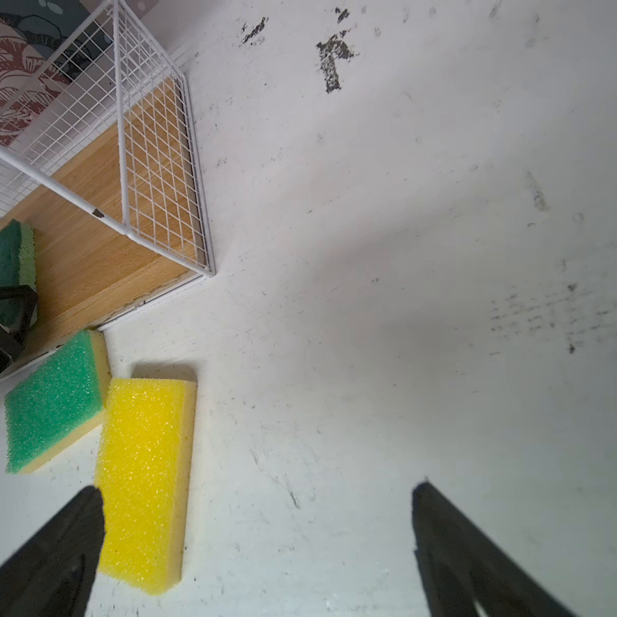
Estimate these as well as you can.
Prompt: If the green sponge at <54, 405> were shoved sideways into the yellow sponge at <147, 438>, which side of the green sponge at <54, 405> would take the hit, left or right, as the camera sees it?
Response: right

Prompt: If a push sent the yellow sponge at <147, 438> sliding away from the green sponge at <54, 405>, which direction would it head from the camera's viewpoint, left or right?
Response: right

